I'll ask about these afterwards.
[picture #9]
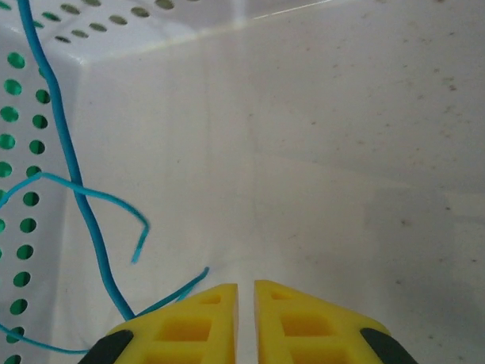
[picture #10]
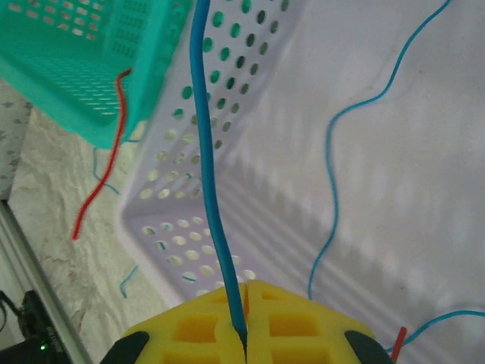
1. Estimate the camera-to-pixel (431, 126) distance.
167mm
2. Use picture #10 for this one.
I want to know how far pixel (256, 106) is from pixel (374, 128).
84mm
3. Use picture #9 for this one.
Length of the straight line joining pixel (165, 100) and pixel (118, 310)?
112mm
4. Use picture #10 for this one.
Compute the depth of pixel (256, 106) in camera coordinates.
227mm
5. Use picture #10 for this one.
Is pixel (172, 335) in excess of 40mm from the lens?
yes
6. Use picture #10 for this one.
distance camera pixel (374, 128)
185mm
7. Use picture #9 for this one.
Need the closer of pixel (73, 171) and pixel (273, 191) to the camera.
pixel (273, 191)
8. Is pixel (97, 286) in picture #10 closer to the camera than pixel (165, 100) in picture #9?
no
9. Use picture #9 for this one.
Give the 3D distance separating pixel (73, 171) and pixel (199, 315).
149mm
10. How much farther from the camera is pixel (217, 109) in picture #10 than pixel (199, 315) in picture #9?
131mm
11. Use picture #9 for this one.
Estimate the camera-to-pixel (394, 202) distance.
104mm
